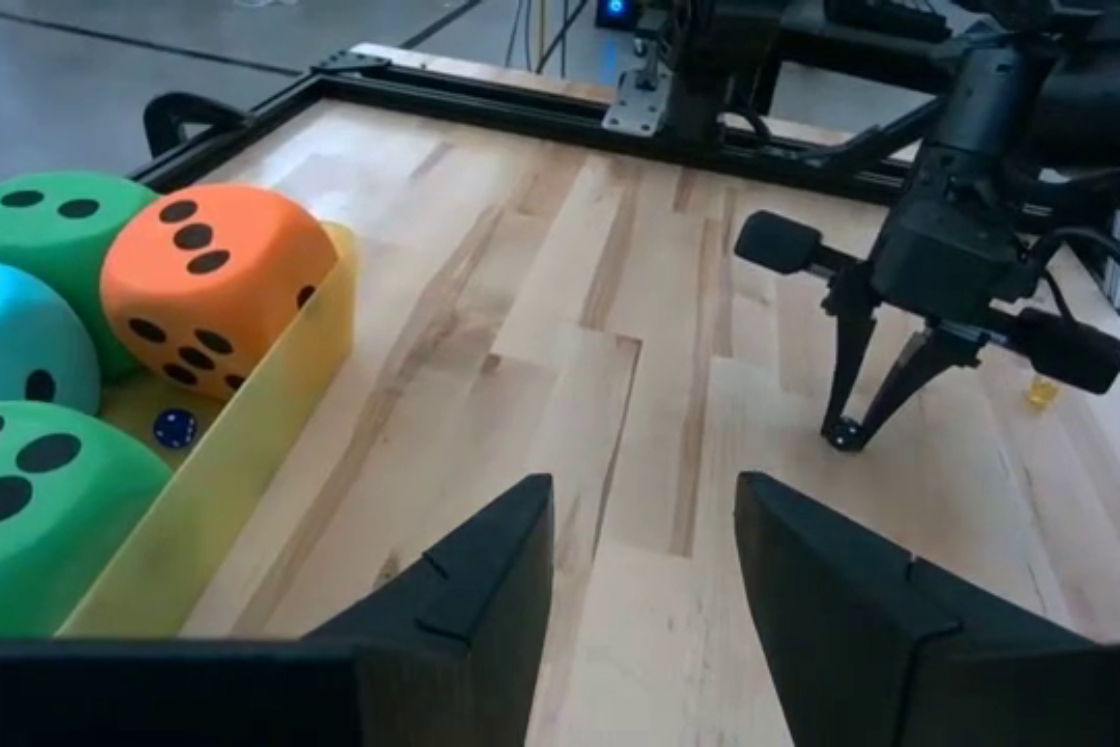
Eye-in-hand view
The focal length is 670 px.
Width across the orange die, please.
(A) 4.2 cm (B) 17.5 cm (C) 35.6 cm (D) 8.6 cm
D
